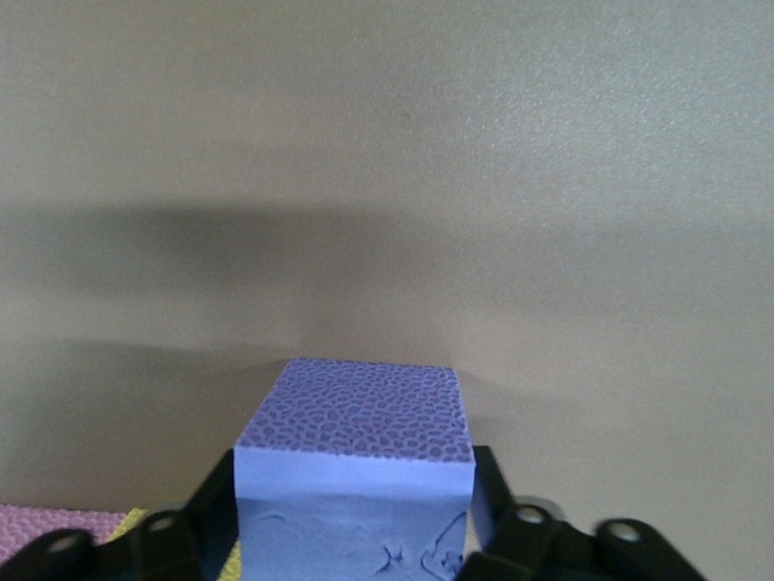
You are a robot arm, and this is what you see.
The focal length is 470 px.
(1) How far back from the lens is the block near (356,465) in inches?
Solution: Approximately 5 inches.
